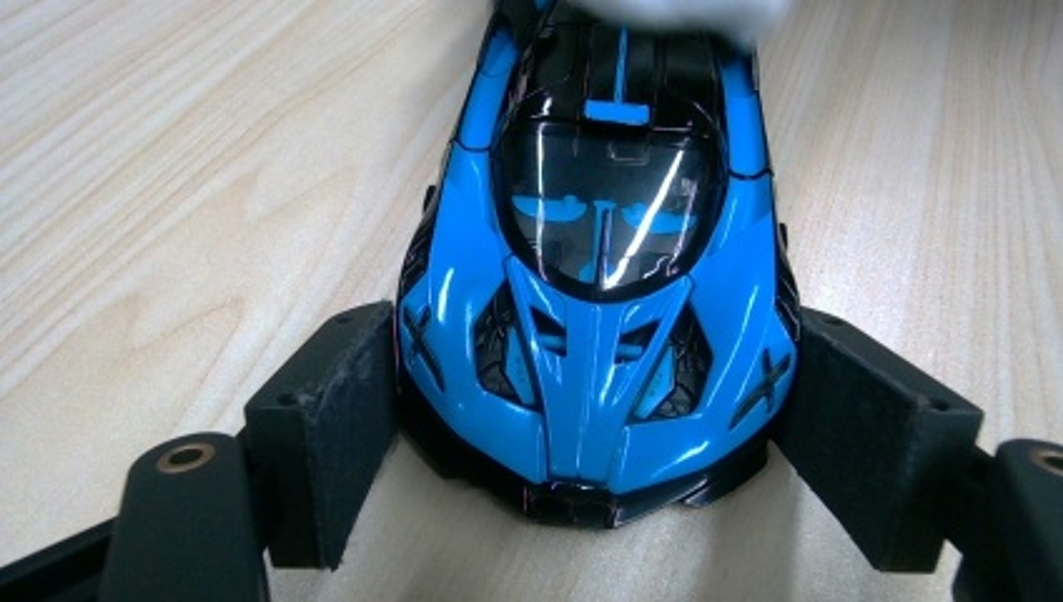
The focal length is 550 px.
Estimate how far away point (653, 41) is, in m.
0.098
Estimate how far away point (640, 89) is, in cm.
9.4
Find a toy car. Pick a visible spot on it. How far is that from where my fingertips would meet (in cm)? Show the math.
Where the fingertips would meet: pixel (578, 337), depth ≈ 11.4 cm
Toy car: pixel (600, 324), depth ≈ 8.0 cm
Forward = object depth − fingertip depth = 8.0 − 11.4 = -3.4 cm
Right of the fingertips ≈ 0.0 cm
Down from the fingertips ≈ -0.4 cm
Straight-line distance = √(forward² + right² + down²) = √((-3.4)² + 0.0² + (-0.4)²) = 3.4 cm
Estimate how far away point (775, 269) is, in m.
0.083
